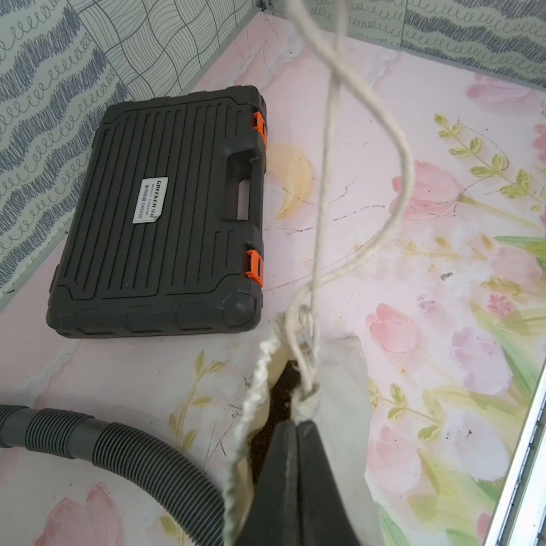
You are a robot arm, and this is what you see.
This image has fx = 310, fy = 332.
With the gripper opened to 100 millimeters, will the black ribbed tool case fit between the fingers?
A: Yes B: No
B: No
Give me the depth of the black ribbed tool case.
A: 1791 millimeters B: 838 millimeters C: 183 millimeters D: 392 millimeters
D: 392 millimeters
